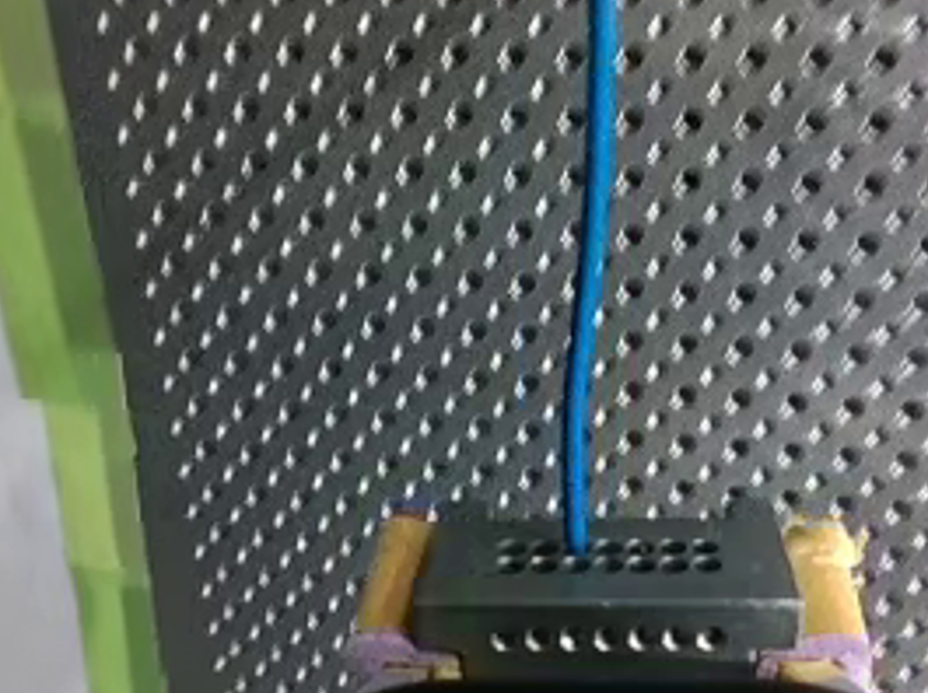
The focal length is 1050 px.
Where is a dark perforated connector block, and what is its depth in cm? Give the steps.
Location: (653, 607)
Opposite edges: (418, 589), (796, 589)
Span in the image = 796 − 418 = 378 px
Physical span ≈ 4.0 cm
Distance = focal length × physical span ÷ span in the image = 1050 × 4.0 ÷ 378 = 11.1 cm
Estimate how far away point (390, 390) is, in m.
0.413
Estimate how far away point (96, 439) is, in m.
0.451
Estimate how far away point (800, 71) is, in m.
0.338
